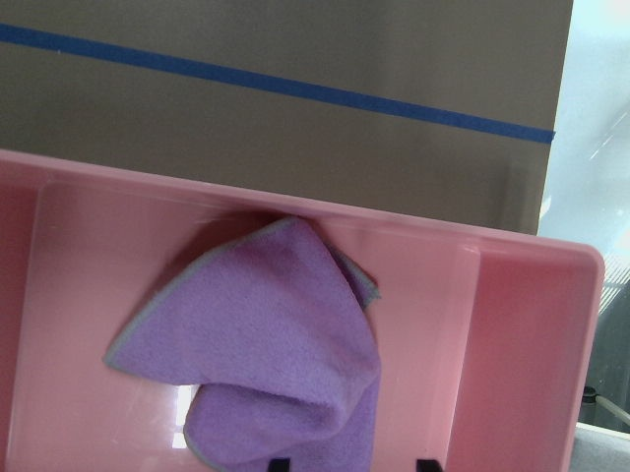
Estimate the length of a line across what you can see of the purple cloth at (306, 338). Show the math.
Real size ≈ 15.9 cm
Opposite edges: (194, 451), (367, 278)
Apparent size = sqrt((367 - 194)^2 + (451 - 278)^2) = 245 px
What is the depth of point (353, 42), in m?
0.31
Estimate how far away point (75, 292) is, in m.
0.28
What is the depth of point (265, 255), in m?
0.27
